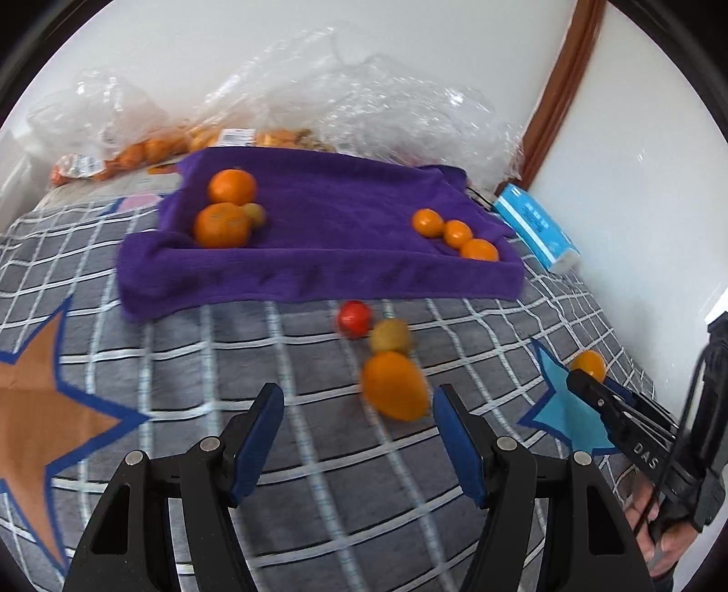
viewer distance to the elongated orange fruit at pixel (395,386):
13.9 cm
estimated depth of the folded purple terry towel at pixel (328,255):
17.1 cm
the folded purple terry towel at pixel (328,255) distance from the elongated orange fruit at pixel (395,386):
8.8 cm
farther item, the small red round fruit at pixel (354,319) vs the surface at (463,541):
The small red round fruit at pixel (354,319)
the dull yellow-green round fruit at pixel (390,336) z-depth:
16.4 cm
